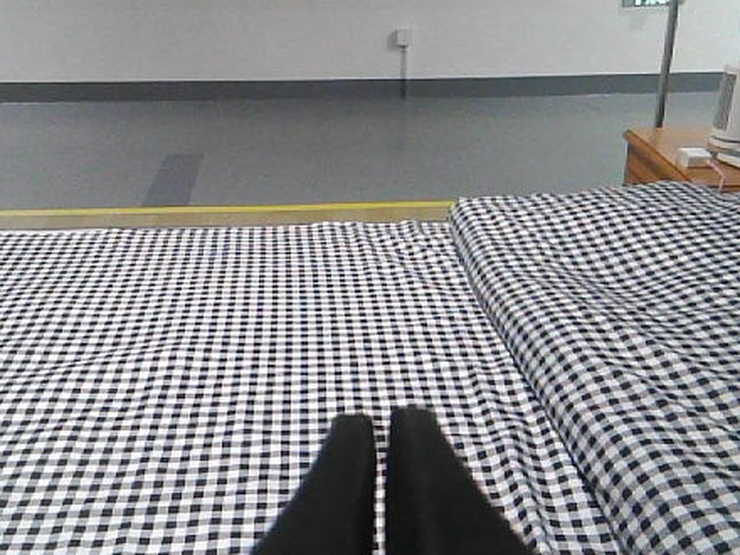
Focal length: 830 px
farthest of point (207, 169) and point (293, 227): point (207, 169)
farthest of point (650, 483) and point (433, 288): point (433, 288)
farthest of point (317, 328) and point (172, 190): point (172, 190)
point (624, 243) camera distance (m): 1.22
